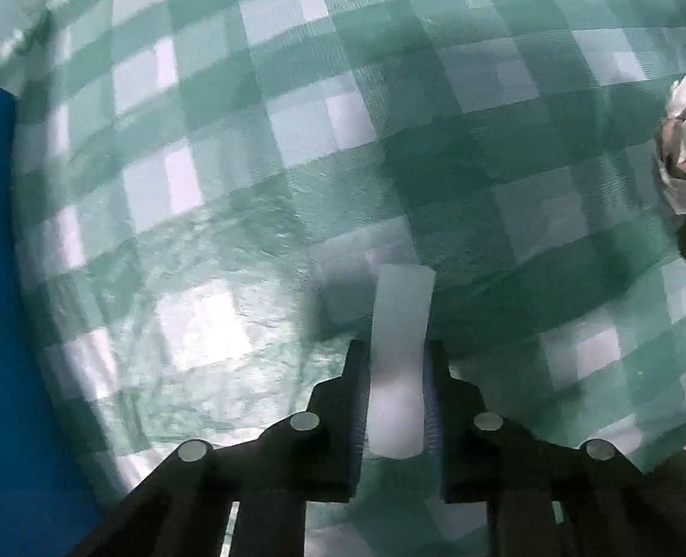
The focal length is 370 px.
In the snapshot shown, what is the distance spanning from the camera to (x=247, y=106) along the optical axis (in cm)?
13.4

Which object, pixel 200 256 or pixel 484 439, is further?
pixel 200 256

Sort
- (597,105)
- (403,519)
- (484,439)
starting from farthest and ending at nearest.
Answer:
(403,519), (597,105), (484,439)

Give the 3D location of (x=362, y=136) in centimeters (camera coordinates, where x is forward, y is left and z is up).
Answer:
(13.1, -0.6, 5.3)

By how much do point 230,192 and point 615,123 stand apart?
16.8cm

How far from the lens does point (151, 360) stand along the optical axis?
0.145m

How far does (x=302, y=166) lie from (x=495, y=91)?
3.27 inches

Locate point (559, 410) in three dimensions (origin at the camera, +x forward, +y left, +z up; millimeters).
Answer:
(132, -91, -59)

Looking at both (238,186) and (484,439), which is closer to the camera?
(484,439)

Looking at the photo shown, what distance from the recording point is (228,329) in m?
0.141

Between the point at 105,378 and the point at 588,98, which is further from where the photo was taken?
the point at 105,378

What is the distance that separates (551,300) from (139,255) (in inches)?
6.76

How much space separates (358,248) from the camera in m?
0.135

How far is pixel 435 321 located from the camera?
0.134 meters

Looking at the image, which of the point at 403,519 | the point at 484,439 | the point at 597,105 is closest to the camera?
the point at 484,439

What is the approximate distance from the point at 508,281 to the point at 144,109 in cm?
17.3

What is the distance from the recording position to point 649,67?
0.114 meters

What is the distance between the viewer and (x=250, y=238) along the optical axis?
138mm

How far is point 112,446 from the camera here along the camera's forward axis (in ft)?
0.496

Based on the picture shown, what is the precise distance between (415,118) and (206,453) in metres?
0.128

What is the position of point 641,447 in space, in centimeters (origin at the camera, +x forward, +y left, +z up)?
(12.9, -14.9, -9.2)

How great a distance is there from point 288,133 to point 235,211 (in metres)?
0.036

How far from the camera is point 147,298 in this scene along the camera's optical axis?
143 mm
